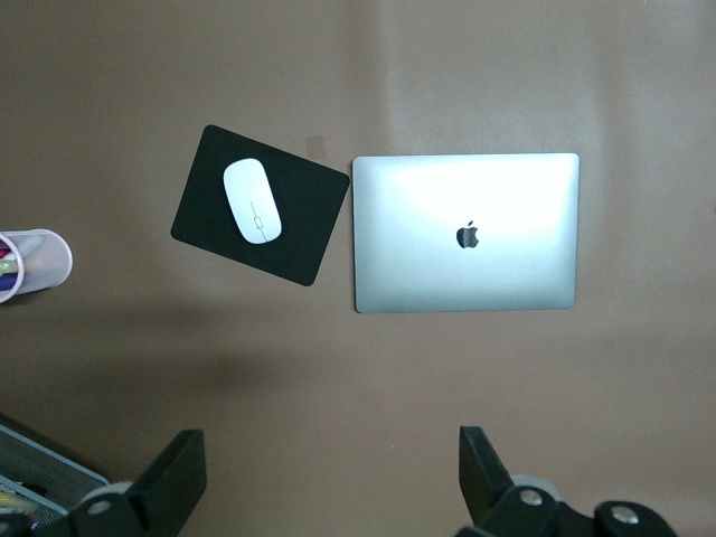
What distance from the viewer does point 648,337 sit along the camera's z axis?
611 mm

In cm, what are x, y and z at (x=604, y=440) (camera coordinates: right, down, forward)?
(35.6, 24.4, 62.9)

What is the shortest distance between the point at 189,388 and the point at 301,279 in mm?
228

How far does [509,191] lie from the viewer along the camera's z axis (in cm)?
58.0

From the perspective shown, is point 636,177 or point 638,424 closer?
point 636,177

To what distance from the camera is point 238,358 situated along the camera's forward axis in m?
0.613

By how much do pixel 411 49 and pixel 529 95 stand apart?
0.553 ft

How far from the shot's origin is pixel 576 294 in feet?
1.980

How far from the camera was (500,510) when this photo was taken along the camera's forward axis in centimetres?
10.0

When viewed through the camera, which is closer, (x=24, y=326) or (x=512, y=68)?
(x=512, y=68)

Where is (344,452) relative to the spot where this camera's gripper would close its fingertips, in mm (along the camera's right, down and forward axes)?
(-15, 199, 466)

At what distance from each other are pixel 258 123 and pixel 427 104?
22.6cm

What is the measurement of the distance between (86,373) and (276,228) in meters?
0.349

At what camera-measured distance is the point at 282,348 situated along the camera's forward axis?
61.2 centimetres

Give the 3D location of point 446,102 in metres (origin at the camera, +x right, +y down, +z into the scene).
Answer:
(0.113, -0.227, 0.573)

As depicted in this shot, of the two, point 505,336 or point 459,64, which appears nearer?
point 459,64

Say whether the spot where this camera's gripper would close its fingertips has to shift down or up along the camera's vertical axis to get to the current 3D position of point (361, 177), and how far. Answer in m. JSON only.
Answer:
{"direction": "up", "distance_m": 0.190}

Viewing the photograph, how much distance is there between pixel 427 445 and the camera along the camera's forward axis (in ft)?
2.064

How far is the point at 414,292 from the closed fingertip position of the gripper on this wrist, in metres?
0.441

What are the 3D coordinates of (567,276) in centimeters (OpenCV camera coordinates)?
(28.4, 0.5, 59.5)

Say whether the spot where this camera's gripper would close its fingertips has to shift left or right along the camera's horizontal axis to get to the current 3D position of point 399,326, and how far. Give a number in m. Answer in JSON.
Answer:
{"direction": "right", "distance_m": 0.064}

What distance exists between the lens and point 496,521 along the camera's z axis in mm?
95

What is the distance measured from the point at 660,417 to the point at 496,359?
0.852 ft

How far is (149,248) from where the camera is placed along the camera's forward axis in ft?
1.953
